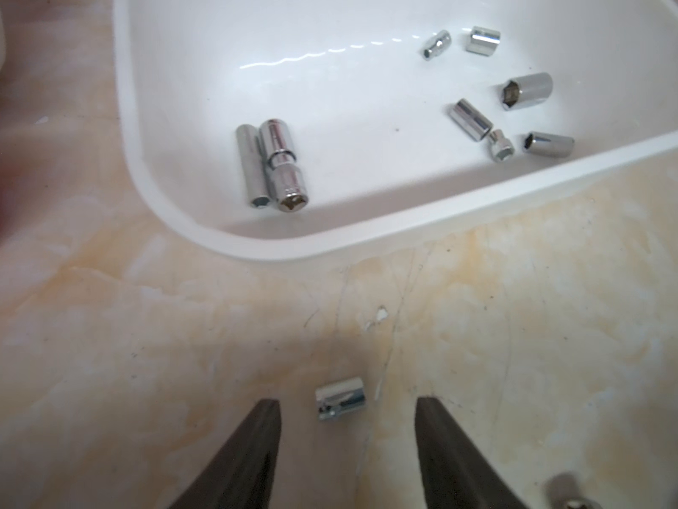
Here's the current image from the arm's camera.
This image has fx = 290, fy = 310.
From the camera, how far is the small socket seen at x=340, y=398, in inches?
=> It's roughly 4.7 in from the lens.
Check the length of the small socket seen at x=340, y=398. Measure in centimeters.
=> That's around 2.1 cm.
